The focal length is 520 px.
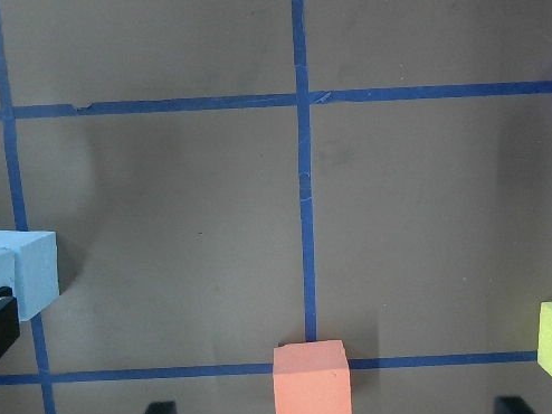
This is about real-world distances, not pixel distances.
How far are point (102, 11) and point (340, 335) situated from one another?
1.101 feet

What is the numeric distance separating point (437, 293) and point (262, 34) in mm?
266

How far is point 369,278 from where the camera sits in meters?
0.453

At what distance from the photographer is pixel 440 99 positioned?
425 mm

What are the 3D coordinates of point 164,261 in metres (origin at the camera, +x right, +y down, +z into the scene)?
(-0.097, 0.047, 0.456)

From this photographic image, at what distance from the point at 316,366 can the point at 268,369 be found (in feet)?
0.237

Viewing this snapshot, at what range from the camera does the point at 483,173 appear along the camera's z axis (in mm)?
434

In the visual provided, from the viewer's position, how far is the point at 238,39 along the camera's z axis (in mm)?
422

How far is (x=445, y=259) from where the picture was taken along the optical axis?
0.448 m

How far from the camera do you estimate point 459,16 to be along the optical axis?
0.414 m

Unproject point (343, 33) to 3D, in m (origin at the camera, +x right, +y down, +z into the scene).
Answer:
(0.054, -0.139, 0.419)

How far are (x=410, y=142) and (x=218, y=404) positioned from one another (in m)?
0.292

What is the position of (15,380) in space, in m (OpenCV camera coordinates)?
(-0.239, 0.159, 0.479)

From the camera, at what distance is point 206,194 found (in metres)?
0.444

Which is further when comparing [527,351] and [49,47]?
[527,351]

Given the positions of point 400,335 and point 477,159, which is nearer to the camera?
point 477,159

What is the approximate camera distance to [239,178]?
0.441m

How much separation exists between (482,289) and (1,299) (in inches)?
14.93

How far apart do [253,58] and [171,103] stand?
76mm

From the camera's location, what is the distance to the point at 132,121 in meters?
0.436

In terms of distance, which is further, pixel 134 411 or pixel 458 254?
pixel 134 411
